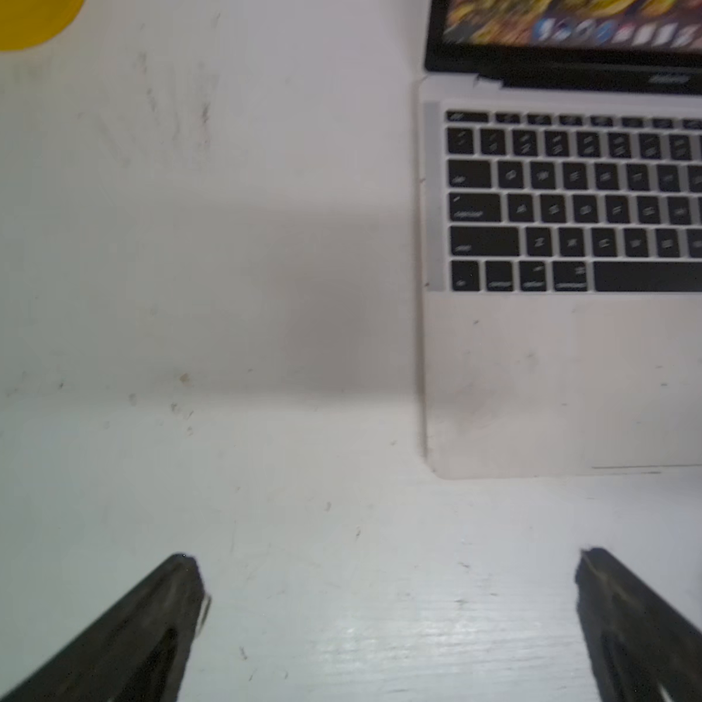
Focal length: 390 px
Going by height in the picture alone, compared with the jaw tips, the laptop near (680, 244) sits higher.
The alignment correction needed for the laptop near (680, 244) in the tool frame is 16.6 centimeters to the right and 3.5 centimeters up.
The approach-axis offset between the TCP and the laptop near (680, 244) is 16.4 centimeters.
